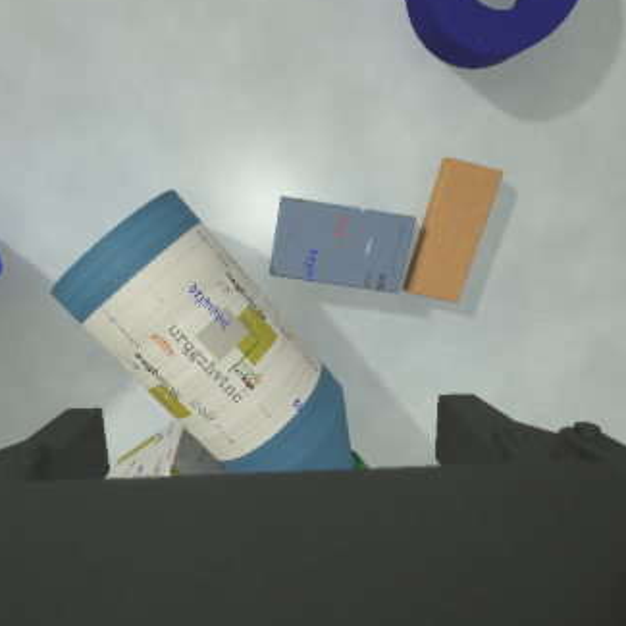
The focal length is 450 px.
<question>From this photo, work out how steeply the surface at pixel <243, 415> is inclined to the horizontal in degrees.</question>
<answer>0 deg</answer>
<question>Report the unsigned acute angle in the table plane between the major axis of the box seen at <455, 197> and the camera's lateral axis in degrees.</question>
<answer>76 deg</answer>
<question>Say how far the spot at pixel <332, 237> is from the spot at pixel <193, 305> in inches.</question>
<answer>2.8 inches</answer>
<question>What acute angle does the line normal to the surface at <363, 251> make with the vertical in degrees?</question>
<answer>0 deg</answer>
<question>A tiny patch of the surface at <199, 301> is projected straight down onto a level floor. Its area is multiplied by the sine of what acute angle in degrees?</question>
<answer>60 deg</answer>
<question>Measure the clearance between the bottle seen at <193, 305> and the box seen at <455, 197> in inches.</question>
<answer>2.0 inches</answer>
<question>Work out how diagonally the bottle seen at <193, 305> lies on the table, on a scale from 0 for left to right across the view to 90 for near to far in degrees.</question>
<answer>52 deg</answer>
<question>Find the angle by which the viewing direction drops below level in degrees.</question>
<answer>74 deg</answer>
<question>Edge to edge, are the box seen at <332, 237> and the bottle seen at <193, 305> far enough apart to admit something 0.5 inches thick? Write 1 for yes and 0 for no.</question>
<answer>0</answer>
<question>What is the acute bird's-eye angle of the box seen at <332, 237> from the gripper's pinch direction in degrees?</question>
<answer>10 deg</answer>
